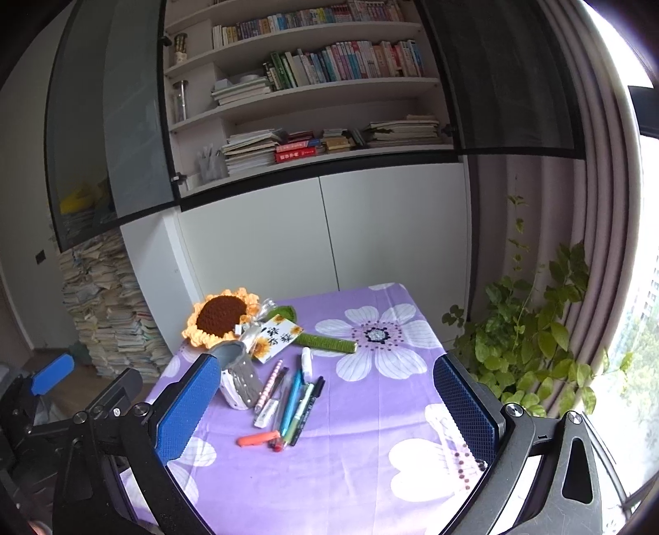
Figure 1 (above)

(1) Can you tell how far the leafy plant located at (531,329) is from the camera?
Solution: approximately 480 mm
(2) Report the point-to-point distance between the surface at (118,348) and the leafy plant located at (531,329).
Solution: approximately 1818 mm
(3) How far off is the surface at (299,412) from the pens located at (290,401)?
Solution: approximately 23 mm
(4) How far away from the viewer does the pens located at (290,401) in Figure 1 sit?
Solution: approximately 350 mm
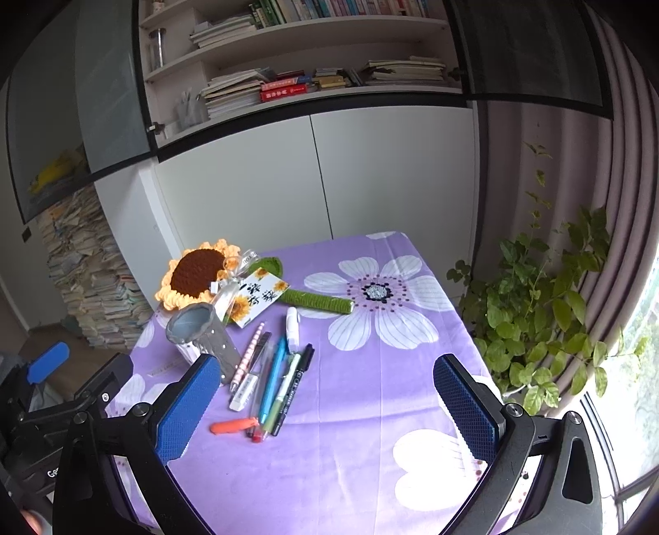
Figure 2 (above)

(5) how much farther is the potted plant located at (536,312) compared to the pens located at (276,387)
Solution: approximately 147 mm
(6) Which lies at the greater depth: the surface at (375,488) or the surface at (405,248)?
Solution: the surface at (405,248)
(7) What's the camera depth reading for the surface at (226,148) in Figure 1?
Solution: approximately 747 mm
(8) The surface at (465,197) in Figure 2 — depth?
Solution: approximately 748 mm
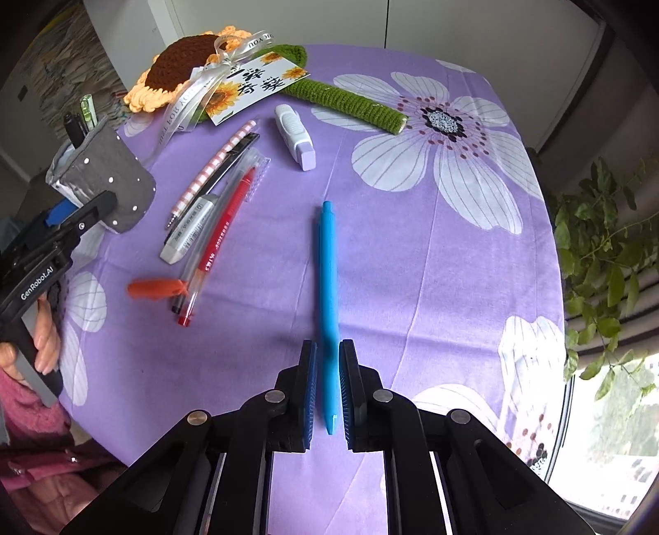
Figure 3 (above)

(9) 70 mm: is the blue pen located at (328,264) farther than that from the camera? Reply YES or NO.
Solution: YES
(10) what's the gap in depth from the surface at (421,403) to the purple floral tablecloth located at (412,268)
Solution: approximately 27 mm
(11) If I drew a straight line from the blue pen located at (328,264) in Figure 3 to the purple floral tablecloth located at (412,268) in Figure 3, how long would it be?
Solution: approximately 54 mm
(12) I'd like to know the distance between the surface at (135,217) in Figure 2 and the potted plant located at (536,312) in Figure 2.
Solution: approximately 1166 mm
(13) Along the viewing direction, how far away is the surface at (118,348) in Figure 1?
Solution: approximately 1046 mm
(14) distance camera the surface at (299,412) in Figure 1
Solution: approximately 335 mm
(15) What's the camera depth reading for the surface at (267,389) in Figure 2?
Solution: approximately 276 mm
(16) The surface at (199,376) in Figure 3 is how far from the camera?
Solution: approximately 138 mm
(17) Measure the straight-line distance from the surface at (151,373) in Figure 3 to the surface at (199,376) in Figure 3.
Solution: approximately 43 mm
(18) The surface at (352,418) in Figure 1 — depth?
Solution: approximately 320 mm
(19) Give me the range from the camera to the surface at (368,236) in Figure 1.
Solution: approximately 840 mm
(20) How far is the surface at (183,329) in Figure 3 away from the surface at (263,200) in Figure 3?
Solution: approximately 108 mm
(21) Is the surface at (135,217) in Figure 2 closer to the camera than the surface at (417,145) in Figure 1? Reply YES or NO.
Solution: YES
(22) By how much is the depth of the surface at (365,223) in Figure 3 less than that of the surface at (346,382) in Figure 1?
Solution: 222 mm
